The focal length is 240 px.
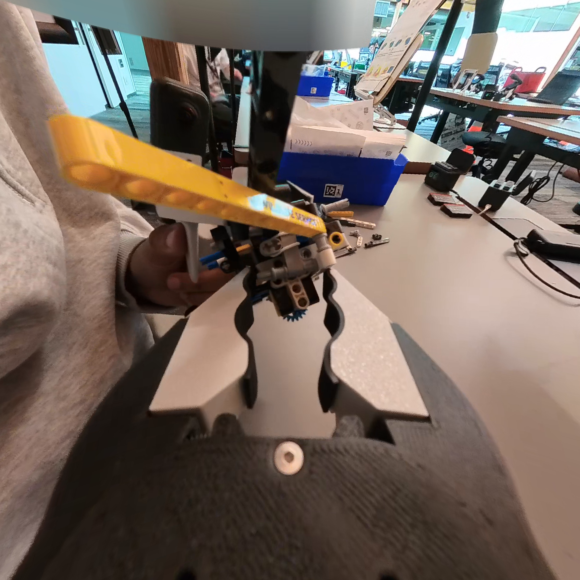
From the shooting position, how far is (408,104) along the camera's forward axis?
3.866m

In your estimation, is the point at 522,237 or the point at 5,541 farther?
the point at 522,237

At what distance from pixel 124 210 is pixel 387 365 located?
29.8 cm

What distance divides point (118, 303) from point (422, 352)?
0.807ft

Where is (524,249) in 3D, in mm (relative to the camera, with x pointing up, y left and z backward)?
(75, -442, -459)

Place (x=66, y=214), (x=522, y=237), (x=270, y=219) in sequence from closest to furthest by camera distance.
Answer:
(x=270, y=219), (x=66, y=214), (x=522, y=237)

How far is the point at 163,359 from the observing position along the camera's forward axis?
0.250ft

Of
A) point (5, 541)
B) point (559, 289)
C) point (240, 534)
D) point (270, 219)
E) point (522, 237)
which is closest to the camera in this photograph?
point (240, 534)

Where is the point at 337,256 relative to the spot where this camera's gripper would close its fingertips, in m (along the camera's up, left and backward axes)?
(0.042, -0.080, -0.258)

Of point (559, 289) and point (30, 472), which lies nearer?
point (30, 472)

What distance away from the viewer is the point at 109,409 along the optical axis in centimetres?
6.2

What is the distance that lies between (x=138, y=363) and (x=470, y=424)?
0.092 metres

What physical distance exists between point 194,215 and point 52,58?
15.733ft

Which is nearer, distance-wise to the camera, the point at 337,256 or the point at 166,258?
the point at 166,258

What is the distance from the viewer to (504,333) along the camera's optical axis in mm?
321

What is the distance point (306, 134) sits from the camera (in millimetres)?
461

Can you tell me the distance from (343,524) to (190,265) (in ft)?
0.473

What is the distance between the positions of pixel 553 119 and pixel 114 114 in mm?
5296

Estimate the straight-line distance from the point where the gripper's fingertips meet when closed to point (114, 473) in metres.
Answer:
0.120

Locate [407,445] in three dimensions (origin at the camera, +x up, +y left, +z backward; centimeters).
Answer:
(-3.6, -2.7, -5.6)

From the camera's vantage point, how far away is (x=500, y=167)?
212.5 cm

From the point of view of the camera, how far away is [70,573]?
0.121 feet

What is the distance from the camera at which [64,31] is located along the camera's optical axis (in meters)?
0.418

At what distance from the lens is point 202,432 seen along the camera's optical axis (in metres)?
0.065

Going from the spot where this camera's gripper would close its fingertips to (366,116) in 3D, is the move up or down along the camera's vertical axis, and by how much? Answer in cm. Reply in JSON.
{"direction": "up", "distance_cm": 42.0}

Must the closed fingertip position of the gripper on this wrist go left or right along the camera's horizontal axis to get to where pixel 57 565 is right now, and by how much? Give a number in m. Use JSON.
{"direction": "left", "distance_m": 0.037}

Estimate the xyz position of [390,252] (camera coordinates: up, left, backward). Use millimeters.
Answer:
(67, -181, -437)
